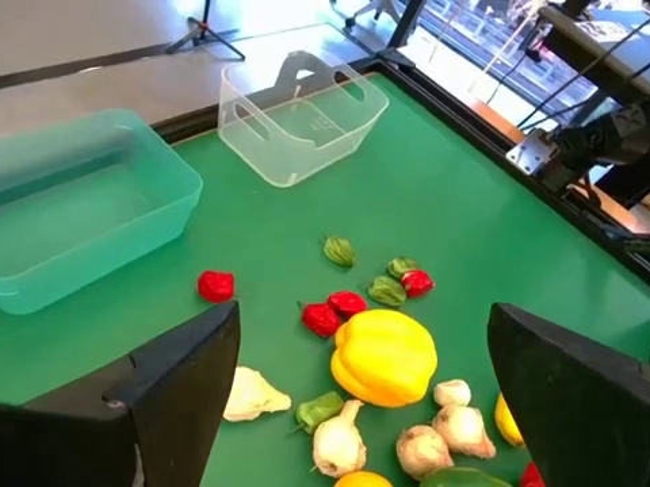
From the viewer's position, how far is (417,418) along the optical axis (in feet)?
1.310

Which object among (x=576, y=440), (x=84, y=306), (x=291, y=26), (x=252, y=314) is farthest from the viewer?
(x=291, y=26)

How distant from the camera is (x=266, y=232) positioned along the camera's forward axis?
0.472 meters

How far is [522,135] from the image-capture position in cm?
82.5

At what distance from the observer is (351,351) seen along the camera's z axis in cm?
35.8

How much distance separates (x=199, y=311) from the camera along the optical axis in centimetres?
38.7

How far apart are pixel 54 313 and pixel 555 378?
0.369 m

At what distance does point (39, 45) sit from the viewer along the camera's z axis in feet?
5.863

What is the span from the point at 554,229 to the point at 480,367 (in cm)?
32.8

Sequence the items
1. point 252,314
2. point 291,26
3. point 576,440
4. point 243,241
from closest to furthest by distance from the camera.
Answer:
1. point 576,440
2. point 252,314
3. point 243,241
4. point 291,26

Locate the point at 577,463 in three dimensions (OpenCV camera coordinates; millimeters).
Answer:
(42, 36, 73)

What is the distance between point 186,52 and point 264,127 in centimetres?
199.0

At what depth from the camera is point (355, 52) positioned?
2818mm

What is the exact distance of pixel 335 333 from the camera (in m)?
0.412

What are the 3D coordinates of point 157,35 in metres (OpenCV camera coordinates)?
(-0.834, -1.034, 2.148)

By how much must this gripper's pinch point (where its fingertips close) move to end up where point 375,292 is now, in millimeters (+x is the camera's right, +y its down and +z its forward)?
(46, 31, 350)

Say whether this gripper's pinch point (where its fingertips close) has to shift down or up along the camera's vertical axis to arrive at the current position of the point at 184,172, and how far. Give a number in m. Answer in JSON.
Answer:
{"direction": "up", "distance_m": 0.085}

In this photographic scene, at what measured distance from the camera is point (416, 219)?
1.887ft

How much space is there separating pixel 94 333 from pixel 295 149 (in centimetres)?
26.5

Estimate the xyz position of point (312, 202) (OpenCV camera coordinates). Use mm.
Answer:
(-16, -49, 525)

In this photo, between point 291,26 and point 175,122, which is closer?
point 175,122

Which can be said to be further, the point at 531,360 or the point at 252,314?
the point at 252,314

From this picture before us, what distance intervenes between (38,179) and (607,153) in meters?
0.718

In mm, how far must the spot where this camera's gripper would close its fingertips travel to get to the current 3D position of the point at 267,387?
265

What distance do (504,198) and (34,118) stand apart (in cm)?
163.1

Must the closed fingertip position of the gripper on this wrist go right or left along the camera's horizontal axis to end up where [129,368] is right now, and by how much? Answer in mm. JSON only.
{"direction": "left", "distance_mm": 38}

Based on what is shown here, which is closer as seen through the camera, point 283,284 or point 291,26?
point 283,284
